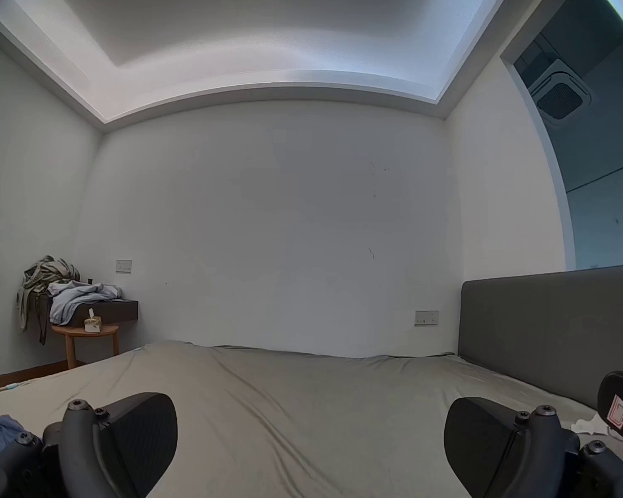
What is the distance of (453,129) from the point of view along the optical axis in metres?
1.576

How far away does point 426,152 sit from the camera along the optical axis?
1.614 metres

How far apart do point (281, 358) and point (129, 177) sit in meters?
1.894

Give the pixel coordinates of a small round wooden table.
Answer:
(72, 332)

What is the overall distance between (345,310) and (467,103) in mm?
1754

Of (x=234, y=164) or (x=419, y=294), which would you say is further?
(x=234, y=164)

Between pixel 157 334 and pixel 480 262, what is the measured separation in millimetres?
2221

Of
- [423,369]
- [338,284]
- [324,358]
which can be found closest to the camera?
[423,369]

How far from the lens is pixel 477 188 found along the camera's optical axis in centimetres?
132.1

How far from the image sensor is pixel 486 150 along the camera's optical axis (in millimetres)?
1188

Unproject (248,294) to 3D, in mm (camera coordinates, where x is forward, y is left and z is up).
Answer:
(1442, 398, -277)

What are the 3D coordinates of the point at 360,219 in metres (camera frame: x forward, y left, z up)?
(1.518, -0.315, 0.194)

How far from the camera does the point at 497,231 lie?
1122 mm

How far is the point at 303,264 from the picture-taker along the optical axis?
147.1 centimetres

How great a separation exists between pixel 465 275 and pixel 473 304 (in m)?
0.267

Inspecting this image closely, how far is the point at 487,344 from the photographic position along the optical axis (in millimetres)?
1008

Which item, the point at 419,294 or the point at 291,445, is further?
the point at 419,294

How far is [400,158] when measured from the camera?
1.600m
